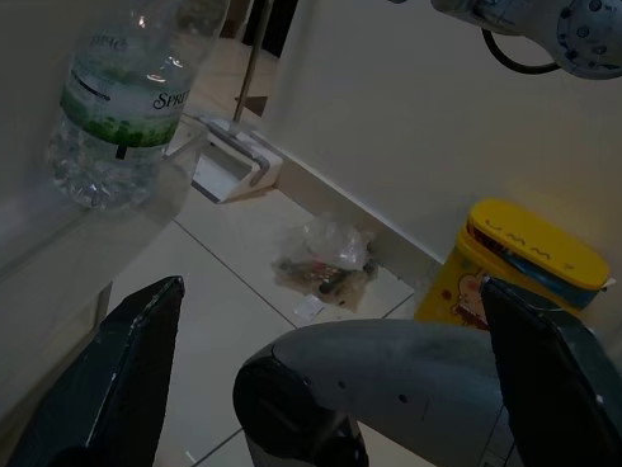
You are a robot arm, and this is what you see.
The actual distance between point (276, 156) and point (463, 415) is close to 1.014 m.
The camera is separated from point (235, 210) by 1.182 m.
Checking point (582, 278) against point (463, 415), the one with less depth is point (463, 415).
The distance separating point (340, 343) and point (562, 292) is roughly 0.625 m.
Point (562, 292) is at a depth of 0.858 m.
Point (276, 156) sits 1.258 m from the camera.
From point (579, 4) to point (582, 278) it is 0.697 m.
The depth at point (579, 4) is 0.257 m.
